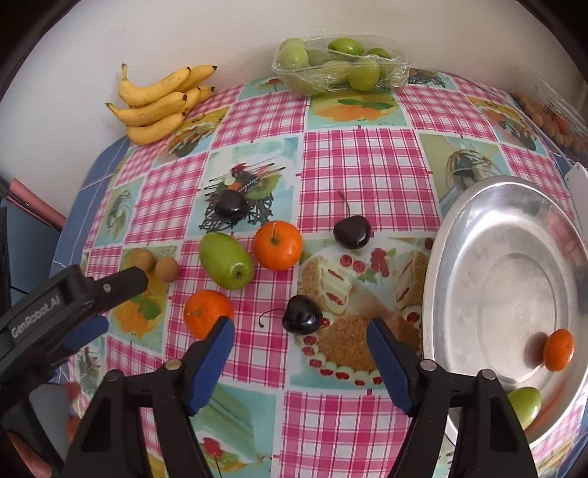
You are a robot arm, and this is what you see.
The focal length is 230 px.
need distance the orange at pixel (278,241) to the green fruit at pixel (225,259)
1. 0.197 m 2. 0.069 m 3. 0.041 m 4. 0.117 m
3
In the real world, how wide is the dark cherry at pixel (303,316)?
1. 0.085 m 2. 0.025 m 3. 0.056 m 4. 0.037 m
2
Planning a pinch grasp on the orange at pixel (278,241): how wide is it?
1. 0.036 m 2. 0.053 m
1
